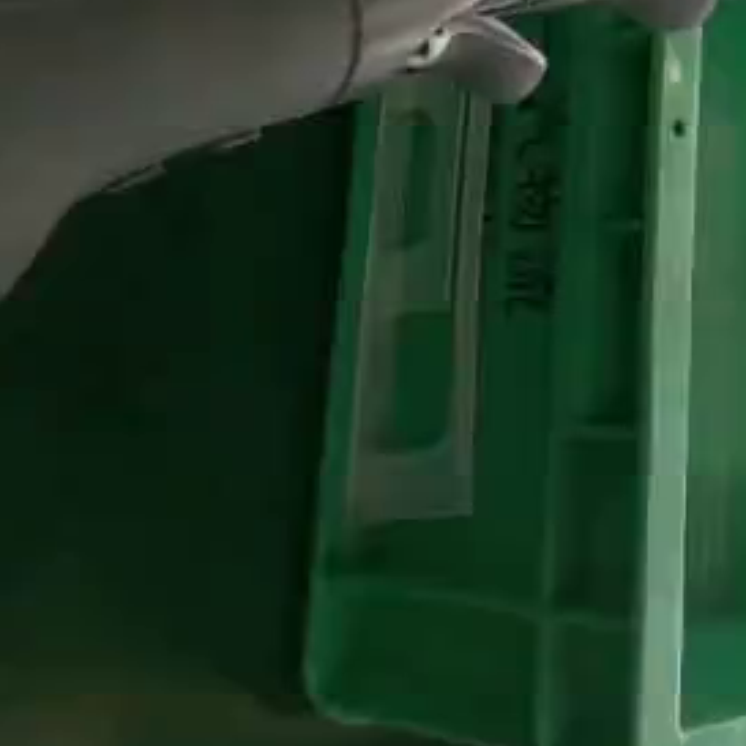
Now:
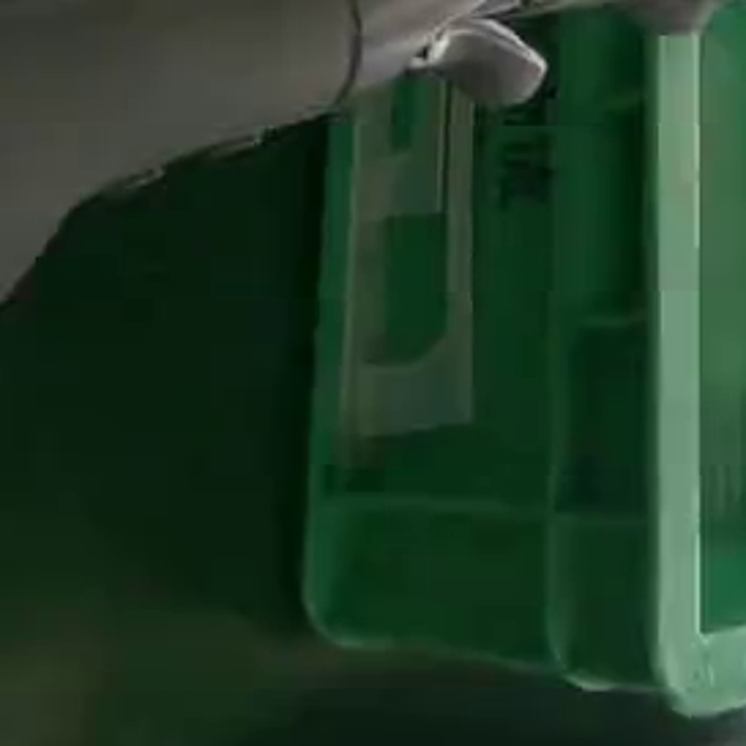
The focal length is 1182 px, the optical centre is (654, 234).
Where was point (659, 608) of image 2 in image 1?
[642, 707]
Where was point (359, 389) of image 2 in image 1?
[365, 476]
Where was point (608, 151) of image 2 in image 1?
[606, 272]
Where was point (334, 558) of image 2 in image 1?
[336, 639]
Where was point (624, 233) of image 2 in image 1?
[619, 350]
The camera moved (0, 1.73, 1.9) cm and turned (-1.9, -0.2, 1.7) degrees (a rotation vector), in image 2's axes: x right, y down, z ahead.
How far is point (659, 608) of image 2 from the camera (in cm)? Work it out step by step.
Match in image 1: (642, 707)
Lens distortion: small
Without the rotation = (642, 707) rotated by (1.9, 0.2, -1.7) degrees = (660, 662)
Disparity in y = 662 - 608 = 54 px
Pixels from centre = 662 - 234 = 428 px
Depth = (focal length × move down - pixels from centre × move ahead) / disparity = (1182 × 1.73 - 428 × 1.9) / 54 = (2044.86 - 813.2) / 54 = 1231.66 / 54 = 22.8 cm
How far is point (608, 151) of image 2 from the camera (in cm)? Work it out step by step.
Match in image 1: (606, 272)
Lens distortion: small
Without the rotation = (606, 272) rotated by (1.9, 0.2, -1.7) degrees = (611, 234)
Disparity in y = 234 - 151 = 83 px
Pixels from centre = 234 - 234 = 0 px
Depth = (focal length × move down - pixels from centre × move ahead) / disparity = (1182 × 1.73 - 0 × 1.9) / 83 = (2044.86 - 0) / 83 = 2044.86 / 83 = 24.6 cm
